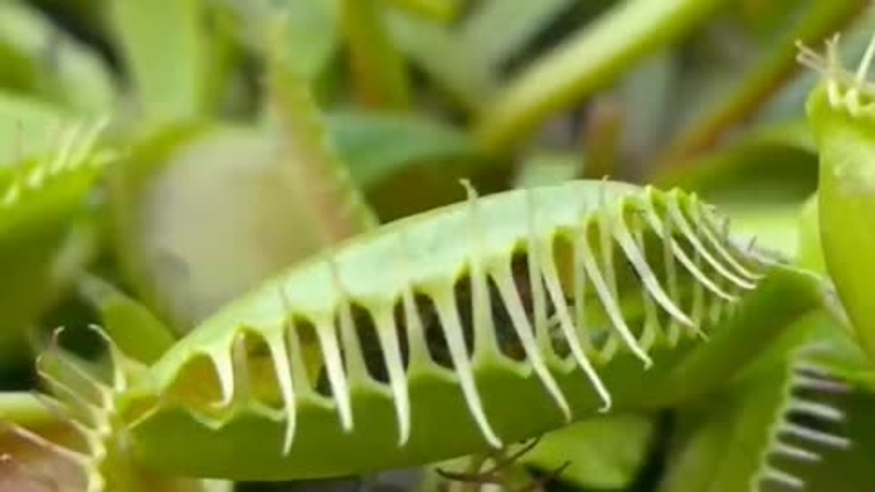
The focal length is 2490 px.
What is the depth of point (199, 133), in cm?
13.1
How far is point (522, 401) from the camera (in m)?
0.094
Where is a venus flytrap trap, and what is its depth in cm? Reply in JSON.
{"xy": [447, 336], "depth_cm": 9.3}
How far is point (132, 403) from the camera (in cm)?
9.3
